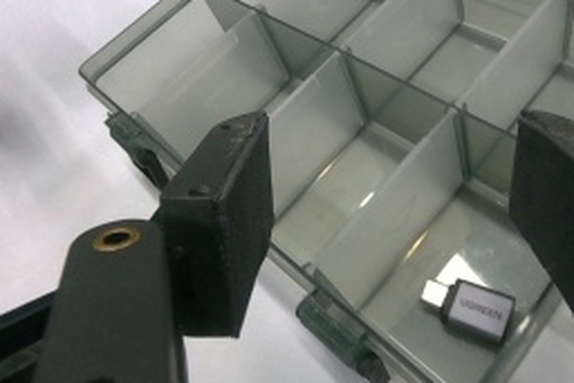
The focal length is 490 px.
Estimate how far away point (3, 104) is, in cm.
27.6
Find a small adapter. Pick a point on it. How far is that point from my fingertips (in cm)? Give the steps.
Where the fingertips would meet: at (396, 187), depth ≈ 11.2 cm
Small adapter: at (469, 307), depth ≈ 14.3 cm
Ahead = object depth - fingertip depth = 14.3 - 11.2 = 3.1 cm
Right of the fingertips ≈ 2.4 cm
Down from the fingertips ≈ 3.7 cm
Straight-line distance = sqrt(ahead^2 + right^2 + down^2) = sqrt(3.1^2 + 2.4^2 + 3.7^2) = 5.4 cm
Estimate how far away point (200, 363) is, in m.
0.164
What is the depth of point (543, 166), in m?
0.092
